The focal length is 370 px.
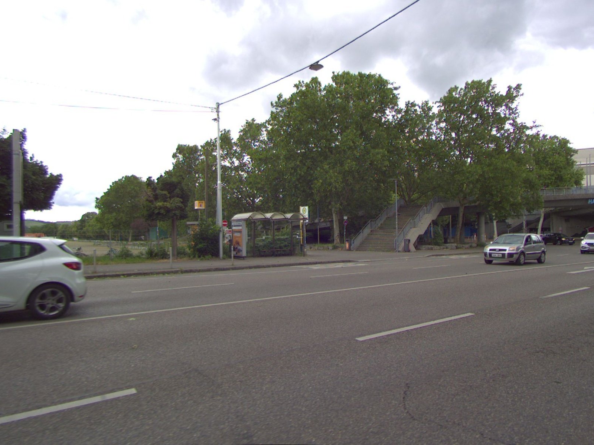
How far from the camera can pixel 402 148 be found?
114 feet

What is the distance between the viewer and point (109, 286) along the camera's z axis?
6.86 m

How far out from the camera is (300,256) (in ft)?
70.9

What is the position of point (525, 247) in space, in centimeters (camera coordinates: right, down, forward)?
(1151, 125, 1904)

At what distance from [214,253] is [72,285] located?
16.0 metres

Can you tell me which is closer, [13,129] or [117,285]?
[117,285]

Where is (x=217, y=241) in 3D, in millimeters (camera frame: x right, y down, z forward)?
(-5040, 1163, 22862)

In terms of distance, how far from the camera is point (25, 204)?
15.9 metres

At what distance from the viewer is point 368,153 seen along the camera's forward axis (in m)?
32.4

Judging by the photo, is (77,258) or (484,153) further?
(484,153)

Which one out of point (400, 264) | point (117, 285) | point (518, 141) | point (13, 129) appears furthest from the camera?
point (518, 141)

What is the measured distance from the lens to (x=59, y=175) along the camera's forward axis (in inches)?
666

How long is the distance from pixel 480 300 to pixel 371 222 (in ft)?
98.4

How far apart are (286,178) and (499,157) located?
19875 mm

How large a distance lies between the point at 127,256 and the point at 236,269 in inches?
313

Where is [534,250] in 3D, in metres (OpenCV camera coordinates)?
(12.24, 1.40, 19.49)

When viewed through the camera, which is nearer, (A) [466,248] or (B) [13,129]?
(B) [13,129]

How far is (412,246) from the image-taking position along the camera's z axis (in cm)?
3254

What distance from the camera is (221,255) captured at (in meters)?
21.4

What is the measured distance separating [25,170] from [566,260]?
25148 mm

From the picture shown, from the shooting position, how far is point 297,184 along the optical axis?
34458mm

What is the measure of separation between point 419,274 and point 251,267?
6.81 metres

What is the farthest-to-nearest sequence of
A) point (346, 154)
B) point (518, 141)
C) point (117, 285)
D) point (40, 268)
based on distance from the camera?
point (518, 141), point (346, 154), point (117, 285), point (40, 268)
